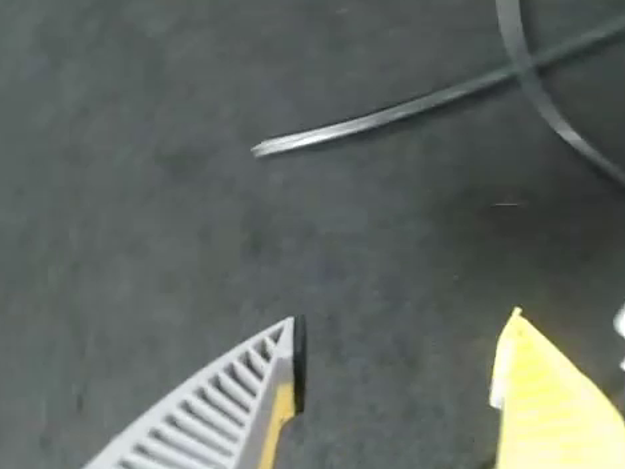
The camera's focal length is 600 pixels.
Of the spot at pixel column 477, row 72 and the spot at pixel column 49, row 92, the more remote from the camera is the spot at pixel column 49, row 92.
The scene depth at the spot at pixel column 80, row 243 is 214 mm.
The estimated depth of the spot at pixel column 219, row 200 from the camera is 203 mm.
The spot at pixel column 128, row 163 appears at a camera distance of 211 mm.
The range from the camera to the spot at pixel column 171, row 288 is 206 mm.
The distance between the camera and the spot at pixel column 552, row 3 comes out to 183 mm.
